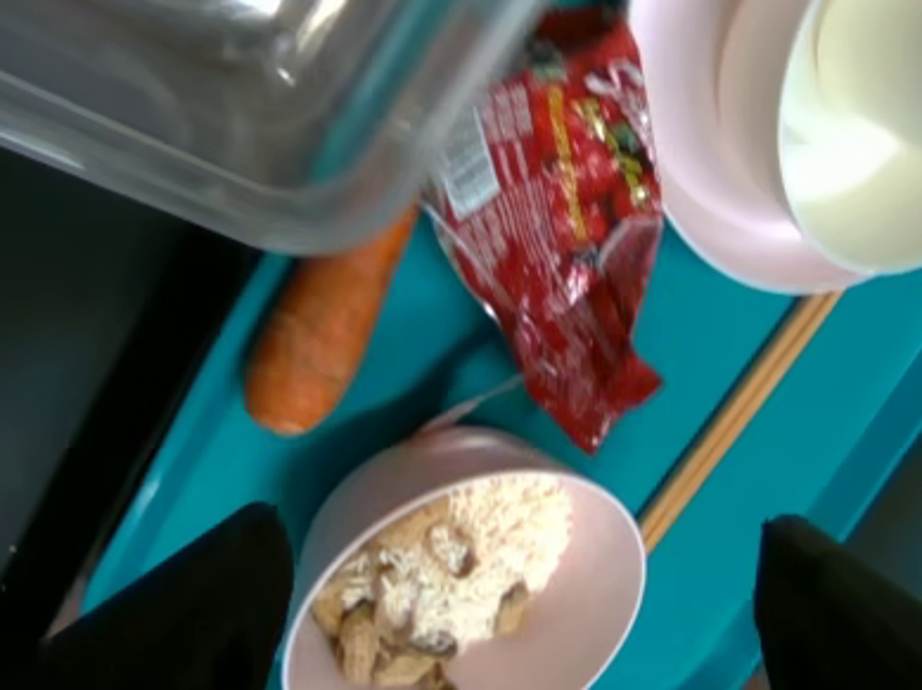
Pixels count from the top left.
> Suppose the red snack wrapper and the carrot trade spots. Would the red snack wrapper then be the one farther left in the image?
Yes
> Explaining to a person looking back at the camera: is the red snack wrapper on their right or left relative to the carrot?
Left
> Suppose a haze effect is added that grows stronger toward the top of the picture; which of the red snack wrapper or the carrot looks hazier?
The red snack wrapper
